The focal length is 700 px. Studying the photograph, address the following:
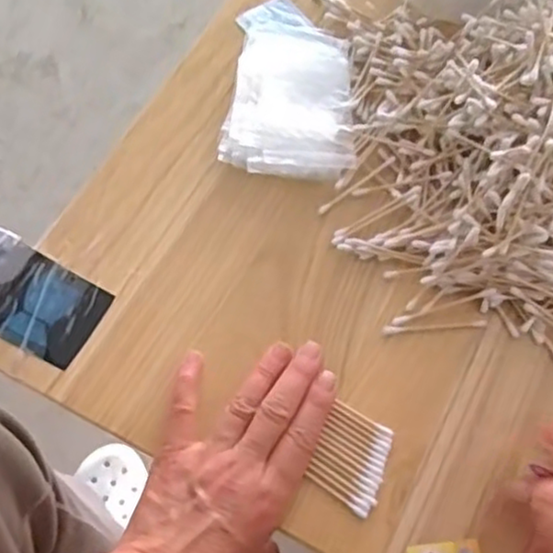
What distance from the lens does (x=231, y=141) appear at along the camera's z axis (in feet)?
1.660

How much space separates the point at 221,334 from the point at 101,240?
10.9 cm

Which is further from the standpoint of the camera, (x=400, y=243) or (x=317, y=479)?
(x=400, y=243)

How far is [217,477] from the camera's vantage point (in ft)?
1.287

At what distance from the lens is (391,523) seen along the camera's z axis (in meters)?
0.414

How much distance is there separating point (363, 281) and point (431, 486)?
0.468 ft

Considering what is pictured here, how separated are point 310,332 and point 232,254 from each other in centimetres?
7.7

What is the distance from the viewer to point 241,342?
17.85 inches

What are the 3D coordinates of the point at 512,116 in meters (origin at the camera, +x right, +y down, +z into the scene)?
(0.156, -0.106, 0.469)

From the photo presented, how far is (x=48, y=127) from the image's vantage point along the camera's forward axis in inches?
43.91

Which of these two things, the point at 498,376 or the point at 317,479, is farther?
the point at 498,376

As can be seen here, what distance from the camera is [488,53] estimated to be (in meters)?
0.511

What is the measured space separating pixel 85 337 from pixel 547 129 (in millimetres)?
326

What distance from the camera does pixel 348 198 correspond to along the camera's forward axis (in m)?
0.507

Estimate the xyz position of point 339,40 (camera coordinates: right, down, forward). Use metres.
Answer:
(0.050, -0.186, 0.562)

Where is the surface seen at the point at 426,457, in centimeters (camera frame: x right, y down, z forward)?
(9.4, 11.3, 43.3)

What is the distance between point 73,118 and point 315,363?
836 millimetres

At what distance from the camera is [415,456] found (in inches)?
17.04

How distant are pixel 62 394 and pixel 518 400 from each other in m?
0.293

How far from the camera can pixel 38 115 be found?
1.126 meters

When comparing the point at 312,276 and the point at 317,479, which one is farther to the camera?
the point at 312,276
